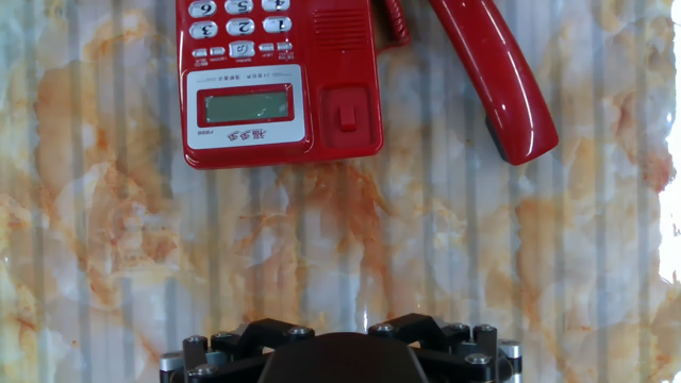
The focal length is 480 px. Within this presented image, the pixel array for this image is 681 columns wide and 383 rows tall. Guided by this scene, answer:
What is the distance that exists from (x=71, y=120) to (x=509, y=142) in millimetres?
388

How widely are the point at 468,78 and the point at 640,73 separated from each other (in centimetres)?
15.9

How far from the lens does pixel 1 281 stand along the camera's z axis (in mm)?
437

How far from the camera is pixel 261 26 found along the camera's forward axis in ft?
1.285

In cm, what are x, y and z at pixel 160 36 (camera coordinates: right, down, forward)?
(-16.6, -14.6, 43.5)

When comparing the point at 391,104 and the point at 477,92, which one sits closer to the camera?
the point at 477,92

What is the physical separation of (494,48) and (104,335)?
16.81 inches

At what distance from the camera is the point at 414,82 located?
0.440 meters

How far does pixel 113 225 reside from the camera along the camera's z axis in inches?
17.24

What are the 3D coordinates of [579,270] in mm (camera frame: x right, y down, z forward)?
(217, 67, 446)

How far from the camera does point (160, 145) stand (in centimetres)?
43.7

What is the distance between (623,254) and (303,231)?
0.296 m

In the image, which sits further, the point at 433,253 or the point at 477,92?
the point at 433,253

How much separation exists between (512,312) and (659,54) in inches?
10.78

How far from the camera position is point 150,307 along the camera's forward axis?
1.443ft

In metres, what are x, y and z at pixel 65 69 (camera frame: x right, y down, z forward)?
(-0.252, -0.116, 0.434)

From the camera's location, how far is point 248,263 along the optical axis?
0.441 meters

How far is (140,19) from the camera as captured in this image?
435 millimetres

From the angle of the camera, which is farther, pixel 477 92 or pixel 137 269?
pixel 137 269

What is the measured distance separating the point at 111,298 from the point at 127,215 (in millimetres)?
77

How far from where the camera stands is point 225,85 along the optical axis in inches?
15.10
